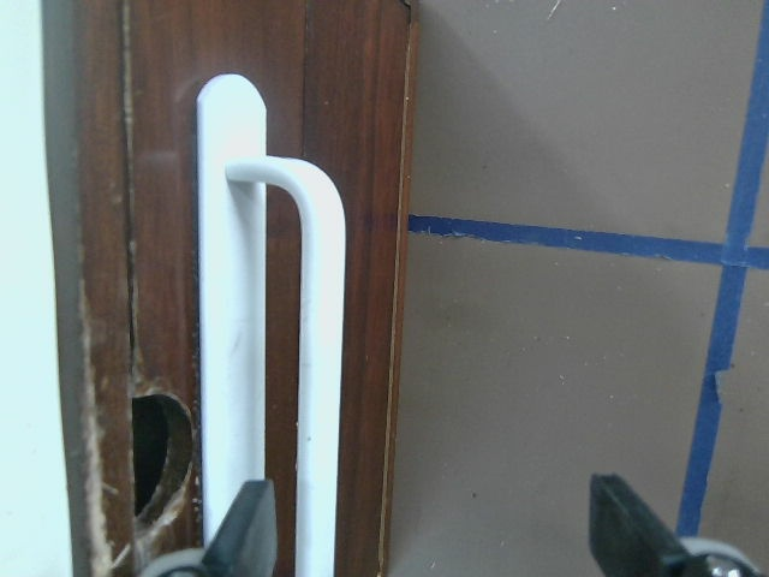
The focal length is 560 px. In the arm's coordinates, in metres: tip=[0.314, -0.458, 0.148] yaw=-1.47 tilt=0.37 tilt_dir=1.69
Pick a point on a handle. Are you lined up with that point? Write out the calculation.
Handle: at (236, 167)
Spot straight below the gripper: (513, 367)
Gap right in the image ≈ -0.047 m
Gap up in the image ≈ 0.093 m
Image right, in the arm's axes = (cos(yaw), sin(yaw)) = (cos(-1.47), sin(-1.47)) = (0.101, -0.995)
Image up, in the arm's axes = (-sin(yaw), cos(yaw)) = (0.995, 0.101)
Move = gap right · image right + gap up · image up = -0.047 · (0.101, -0.995) + 0.093 · (0.995, 0.101) = (0.088, 0.056) m
Goal = tip + move = (0.314, -0.458) + (0.088, 0.056) = (0.402, -0.402) m
Distance to move = √(0.088² + 0.056²) = 0.104 m
Lined up (within 0.02 m)? 0.104 ≥ 0.02, so no
